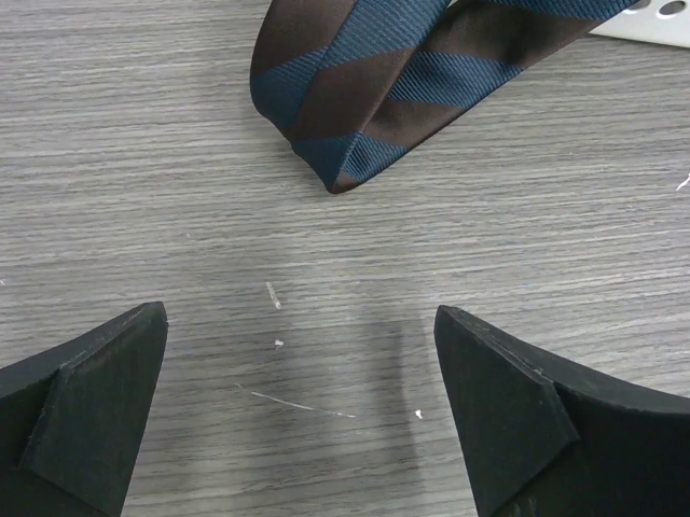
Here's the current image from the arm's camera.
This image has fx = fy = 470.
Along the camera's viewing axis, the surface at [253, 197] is 18.3 cm out.
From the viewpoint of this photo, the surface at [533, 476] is 9.0 cm away.
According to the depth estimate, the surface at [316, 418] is 16.2 cm from the camera.
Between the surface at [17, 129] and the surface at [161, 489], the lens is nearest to the surface at [161, 489].
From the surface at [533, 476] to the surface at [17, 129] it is 21.3 cm.
